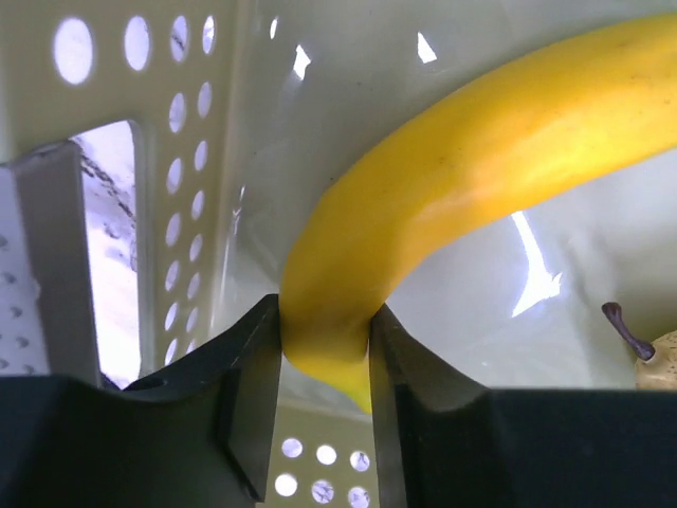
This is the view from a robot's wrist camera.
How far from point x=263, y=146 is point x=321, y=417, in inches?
The distance is about 5 inches.

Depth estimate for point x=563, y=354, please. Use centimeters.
Looks like 17 centimeters.

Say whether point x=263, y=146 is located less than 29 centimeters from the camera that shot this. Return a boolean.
True

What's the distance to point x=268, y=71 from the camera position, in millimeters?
Somewhere near 119 millimeters.

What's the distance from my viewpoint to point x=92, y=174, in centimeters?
14 centimeters.

